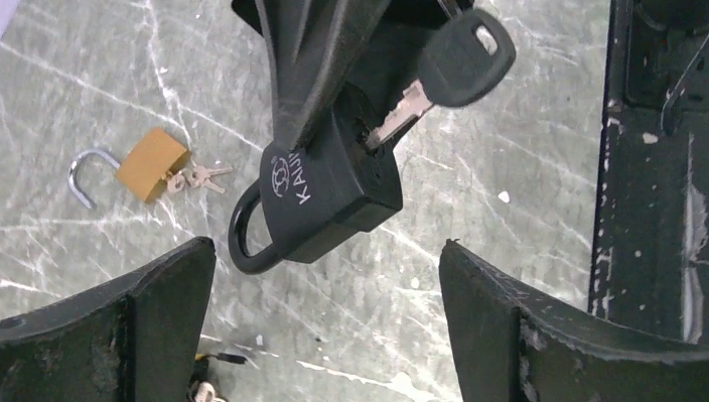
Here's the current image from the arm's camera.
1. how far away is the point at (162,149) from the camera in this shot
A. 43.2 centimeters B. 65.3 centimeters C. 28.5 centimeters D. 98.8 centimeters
A
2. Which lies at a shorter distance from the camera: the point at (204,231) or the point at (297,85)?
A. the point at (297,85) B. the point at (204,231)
A
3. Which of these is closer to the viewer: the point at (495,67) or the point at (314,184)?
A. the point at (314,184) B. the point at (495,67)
B
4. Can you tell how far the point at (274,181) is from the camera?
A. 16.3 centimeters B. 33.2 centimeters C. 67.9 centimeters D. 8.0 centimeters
A
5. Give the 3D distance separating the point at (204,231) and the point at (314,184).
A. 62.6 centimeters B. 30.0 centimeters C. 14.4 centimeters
B
